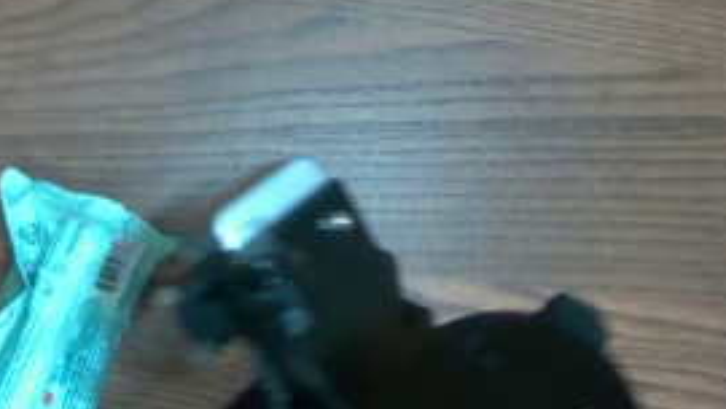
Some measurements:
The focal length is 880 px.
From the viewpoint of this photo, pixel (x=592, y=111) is 18 inches away.
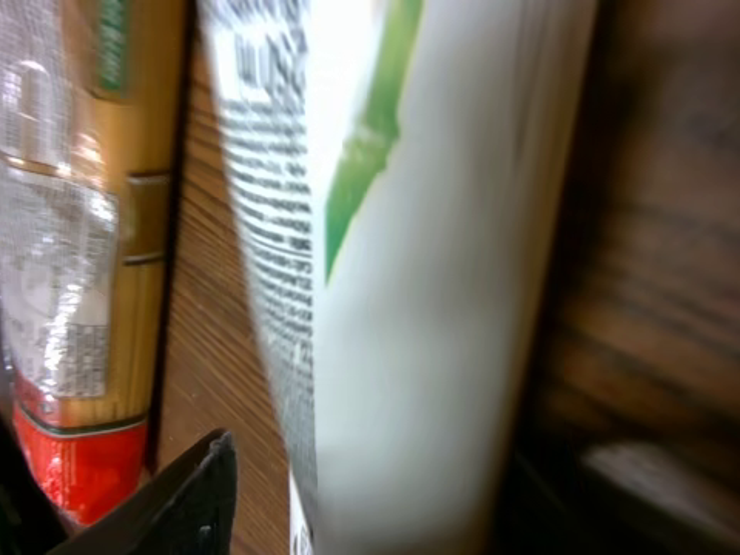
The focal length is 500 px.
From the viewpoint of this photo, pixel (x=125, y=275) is 6 inches away.
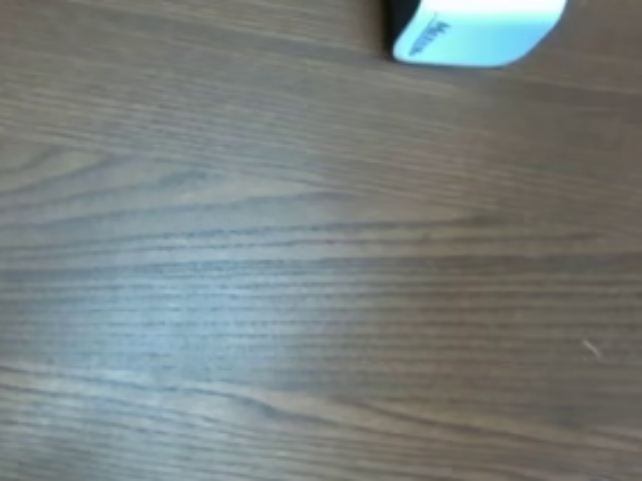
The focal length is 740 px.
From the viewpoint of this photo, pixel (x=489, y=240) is 19 inches away.
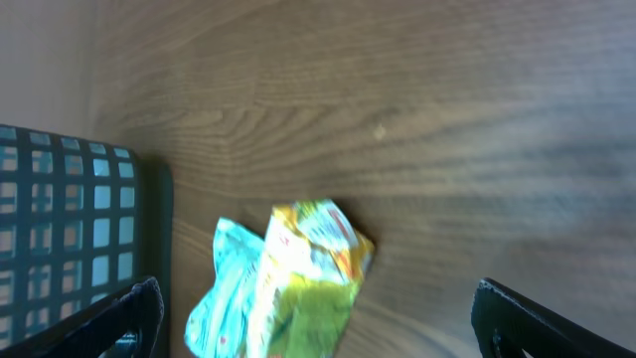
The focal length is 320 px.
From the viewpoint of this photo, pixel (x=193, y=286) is 14 inches away.
